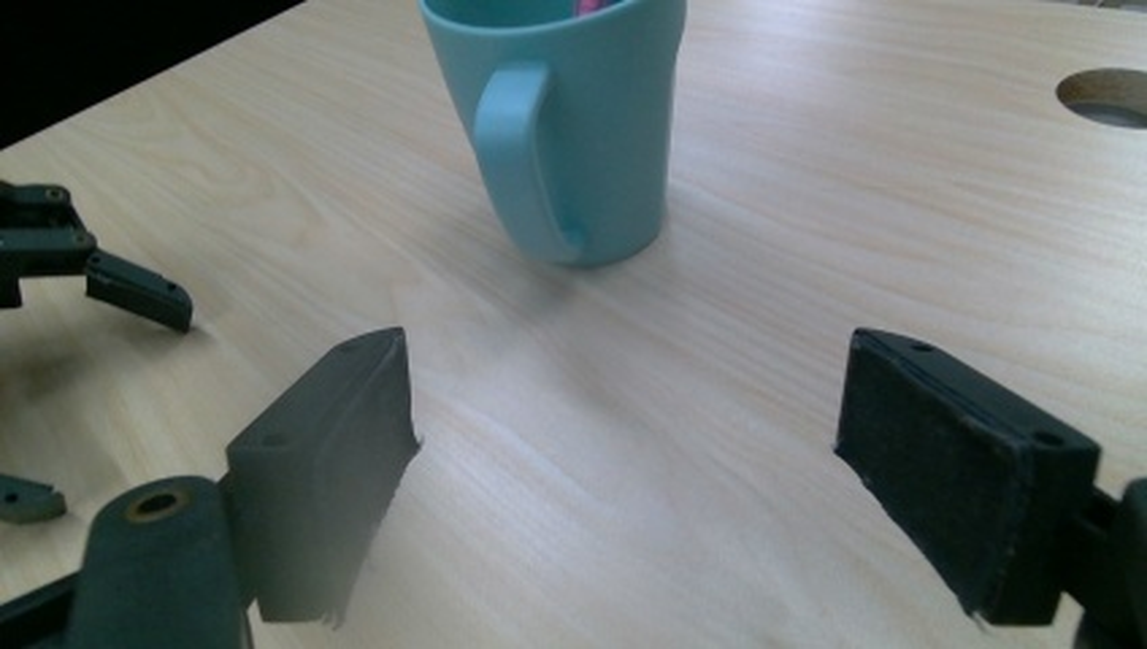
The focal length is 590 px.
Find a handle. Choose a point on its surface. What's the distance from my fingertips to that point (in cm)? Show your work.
Where the fingertips would meet: pixel (619, 358), depth ≈ 11.2 cm
Handle: pixel (515, 93), depth ≈ 15.6 cm
Forward = object depth − fingertip depth = 15.6 − 11.2 = 4.4 cm
Right of the fingertips ≈ -2.4 cm
Down from the fingertips ≈ -6.8 cm
Straight-line distance = √(forward² + right² + down²) = √(4.4² + (-2.4)² + (-6.8)²) = 8.4 cm
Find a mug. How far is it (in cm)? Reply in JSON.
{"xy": [555, 71], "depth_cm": 16.6}
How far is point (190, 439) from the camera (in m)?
0.21
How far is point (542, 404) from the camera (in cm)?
20.0
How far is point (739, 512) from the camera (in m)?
0.17
